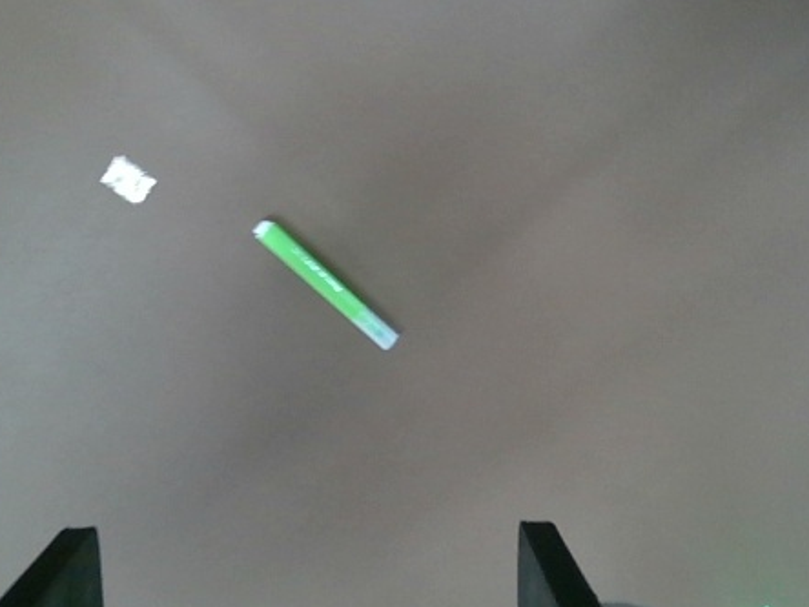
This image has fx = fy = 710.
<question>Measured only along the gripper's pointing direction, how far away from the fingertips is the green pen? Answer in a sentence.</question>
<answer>Along where the gripper points, the separation between its tips and the green pen is 35.4 centimeters.</answer>
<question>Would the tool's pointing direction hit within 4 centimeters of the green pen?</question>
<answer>Yes</answer>
